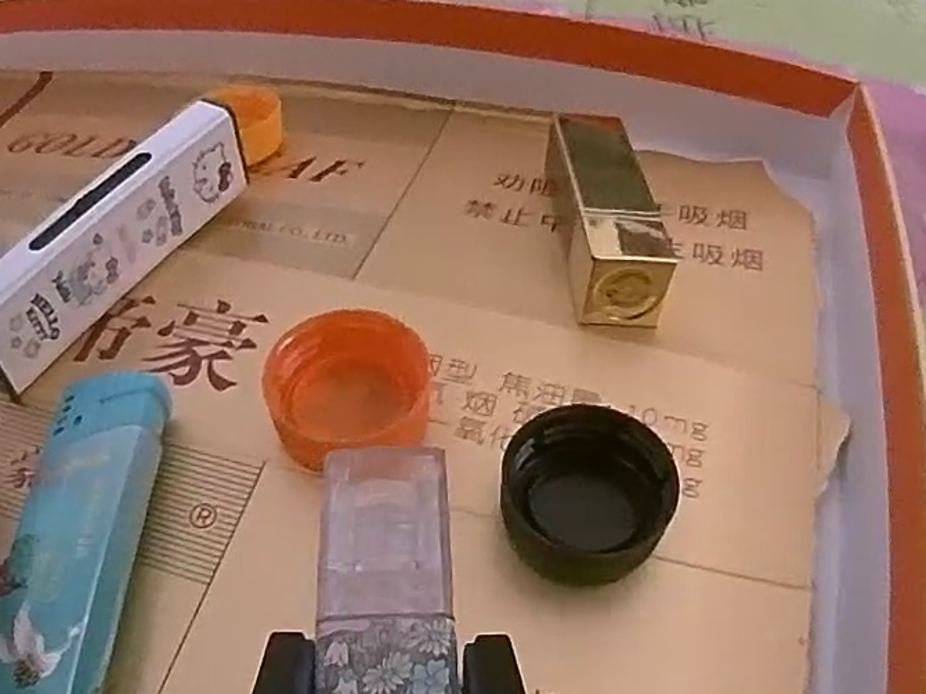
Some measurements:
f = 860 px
Q1. Can you estimate how wide the black cap actually is in meters? Return JSON.
A1. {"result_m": 0.030}

Q2. Guess how far the black cap is from the lens. In meters, please. Return JSON.
A2. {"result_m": 0.145}

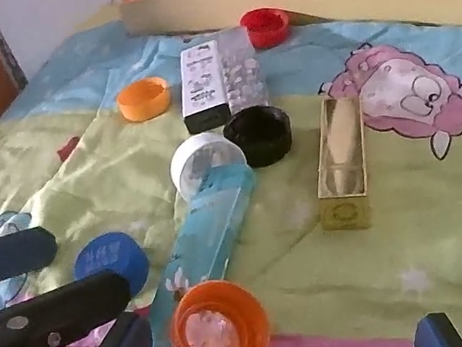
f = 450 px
Q3. Can you estimate how wide the box at (x=345, y=209) actually is in meters? Return JSON.
A3. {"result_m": 0.017}

Q4. Guess how far the orange cap at (x=216, y=300) is from the lens. In meters, please. Return JSON.
A4. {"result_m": 0.137}

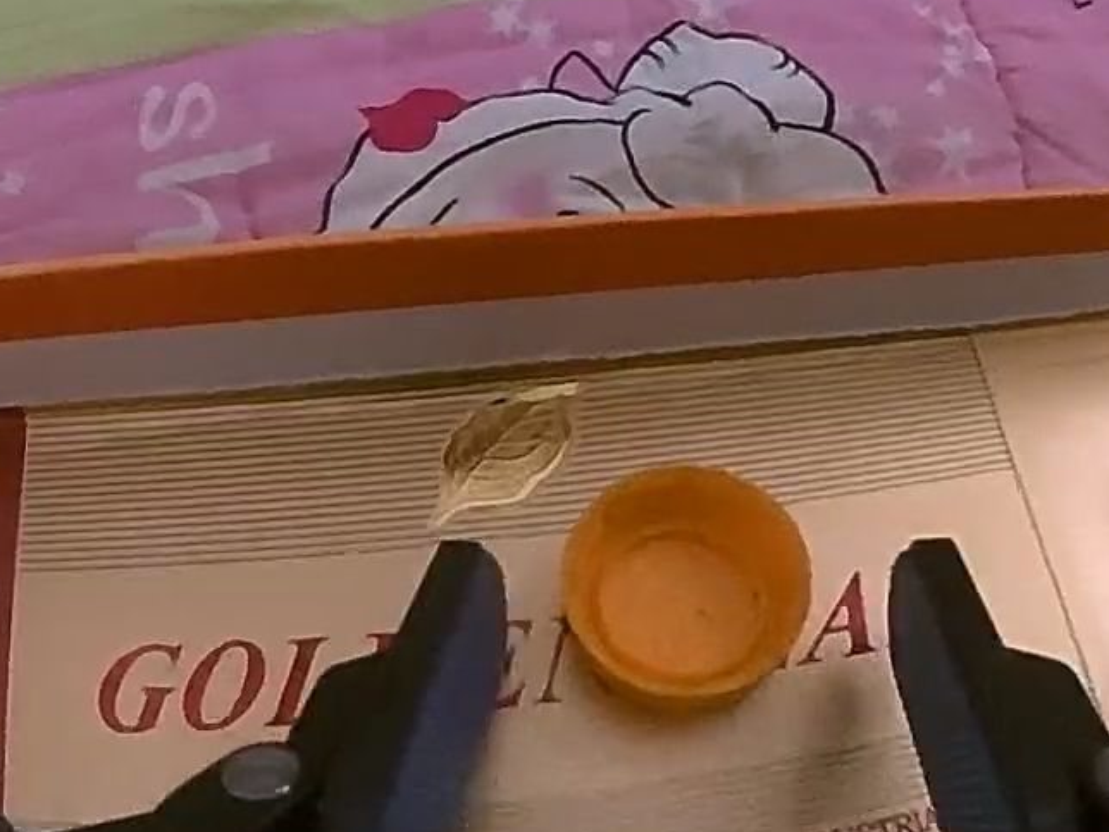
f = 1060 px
Q5. Can you estimate how wide the orange bottle cap actually is in meters? Return JSON.
A5. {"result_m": 0.030}

Q6. Guess how far the orange bottle cap is from the lens. In meters, please. Return JSON.
A6. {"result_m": 0.131}

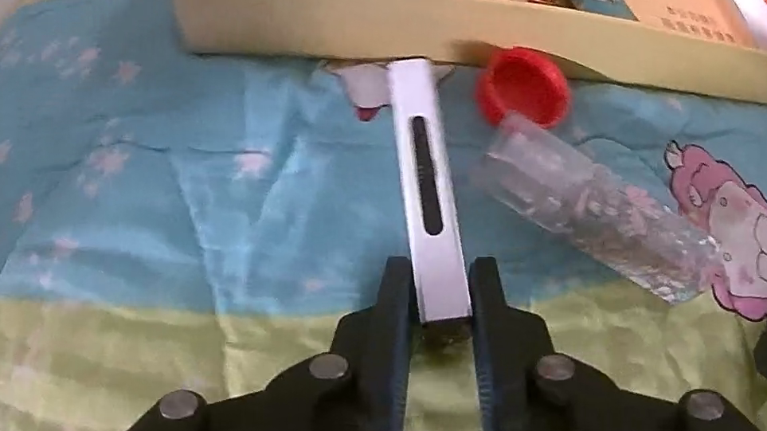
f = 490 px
Q7. Can you estimate how wide the long white lighter actually is in meters? Return JSON.
A7. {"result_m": 0.012}

Q8. Guess how far the long white lighter is from the lens. In meters, please. Return JSON.
A8. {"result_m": 0.137}

